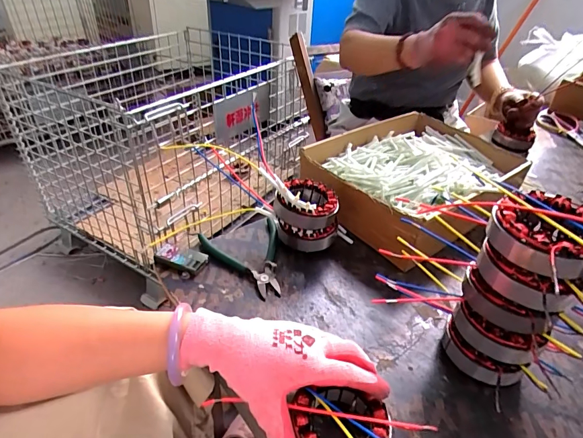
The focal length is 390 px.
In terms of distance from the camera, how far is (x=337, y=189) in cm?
56.5

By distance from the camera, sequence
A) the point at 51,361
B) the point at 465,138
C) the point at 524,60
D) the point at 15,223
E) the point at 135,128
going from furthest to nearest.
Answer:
the point at 15,223
the point at 524,60
the point at 135,128
the point at 465,138
the point at 51,361

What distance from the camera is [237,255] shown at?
1.802ft

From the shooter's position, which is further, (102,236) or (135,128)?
(102,236)

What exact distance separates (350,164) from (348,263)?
16.9cm

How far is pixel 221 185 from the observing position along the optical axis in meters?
1.26

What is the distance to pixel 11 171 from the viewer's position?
66.99 inches

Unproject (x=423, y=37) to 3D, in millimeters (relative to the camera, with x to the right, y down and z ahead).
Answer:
(222, -305, 653)

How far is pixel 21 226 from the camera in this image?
1.51m

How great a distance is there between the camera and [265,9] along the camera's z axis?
1.88m

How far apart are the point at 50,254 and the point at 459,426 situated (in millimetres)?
1419

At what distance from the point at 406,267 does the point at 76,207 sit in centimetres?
112.6

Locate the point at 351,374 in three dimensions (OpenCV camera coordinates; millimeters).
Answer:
(51, 133, 332)

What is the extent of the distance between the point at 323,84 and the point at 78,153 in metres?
0.75

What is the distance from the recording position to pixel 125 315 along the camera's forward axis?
0.35m

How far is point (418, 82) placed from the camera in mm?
889

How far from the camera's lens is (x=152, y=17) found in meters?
2.45

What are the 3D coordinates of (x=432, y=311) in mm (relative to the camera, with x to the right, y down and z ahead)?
(176, 115, 484)

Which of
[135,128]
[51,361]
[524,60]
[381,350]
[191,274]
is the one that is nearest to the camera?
[51,361]

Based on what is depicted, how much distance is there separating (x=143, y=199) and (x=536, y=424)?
0.89 m

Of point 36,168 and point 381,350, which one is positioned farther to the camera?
point 36,168

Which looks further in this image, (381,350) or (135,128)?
(135,128)

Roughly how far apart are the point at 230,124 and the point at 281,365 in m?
0.90
